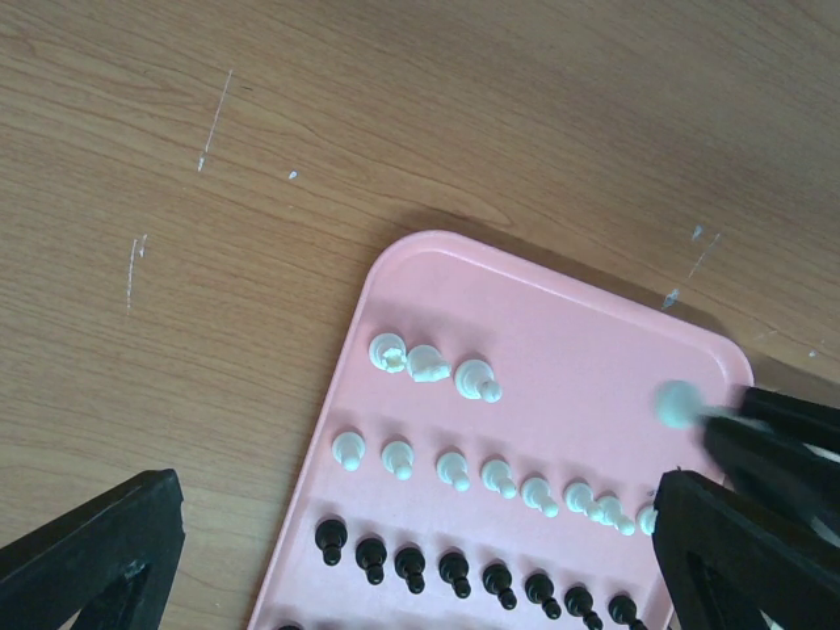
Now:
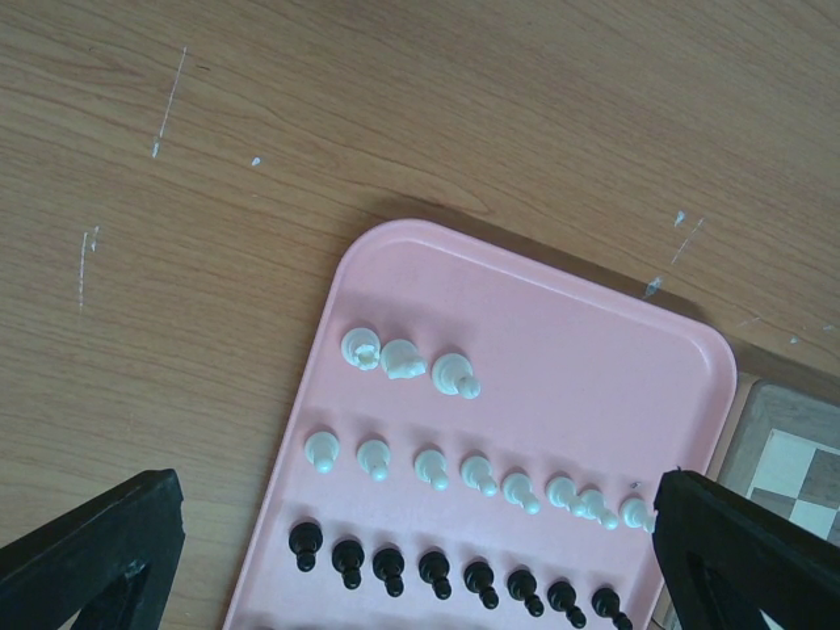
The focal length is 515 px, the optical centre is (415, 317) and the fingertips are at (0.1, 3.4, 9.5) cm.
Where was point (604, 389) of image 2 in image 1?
[622, 397]
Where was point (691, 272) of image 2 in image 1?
[708, 285]
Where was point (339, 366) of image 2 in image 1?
[367, 369]
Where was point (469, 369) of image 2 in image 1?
[490, 374]
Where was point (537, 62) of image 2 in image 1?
[559, 83]
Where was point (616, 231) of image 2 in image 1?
[634, 244]
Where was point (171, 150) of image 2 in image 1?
[215, 164]
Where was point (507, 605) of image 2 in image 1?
[524, 607]
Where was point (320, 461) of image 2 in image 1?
[347, 460]
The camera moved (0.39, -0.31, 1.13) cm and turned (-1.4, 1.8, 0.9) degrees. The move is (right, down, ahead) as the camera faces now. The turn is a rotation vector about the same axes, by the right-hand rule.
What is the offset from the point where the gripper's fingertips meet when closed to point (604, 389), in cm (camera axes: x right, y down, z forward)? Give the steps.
Same point in image 1: (622, 397)
Lens distortion: small
With the camera's turn undone = (622, 397) rotated by (1.4, -1.8, -0.9) degrees = (604, 380)
Parallax in y = 380 - 389 = -9 px, too small to triangulate
Estimated depth ≈ 26.8 cm
Right of the camera = (x - centre x) × depth / focal length = (604 - 415) × 26.8 / 515 = 9.8 cm
Down from the camera = (y - centre y) × depth / focal length = (389 - 317) × 26.8 / 515 = 3.7 cm
From the fingertips = (right, down, depth) - fingertips = (9.8, 3.7, 26.8) - (0.1, 3.4, 9.5) = (9.7, 0.3, 17.3) cm
Between the fingers? no
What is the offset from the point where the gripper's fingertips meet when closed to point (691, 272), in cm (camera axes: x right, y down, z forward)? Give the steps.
Same point in image 1: (708, 285)
Lens distortion: small
With the camera's turn undone = (708, 285) rotated by (1.4, -1.8, -0.9) degrees = (687, 269)
Parallax in x = 687 - 691 = -4 px, too small to triangulate
Estimated depth ≈ 27.3 cm
Right of the camera ≈ 14.8 cm
Down from the camera ≈ -2.4 cm
From the fingertips = (right, down, depth) - fingertips = (14.8, -2.4, 27.3) - (0.1, 3.4, 9.5) = (14.7, -5.8, 17.8) cm
Between the fingers? no
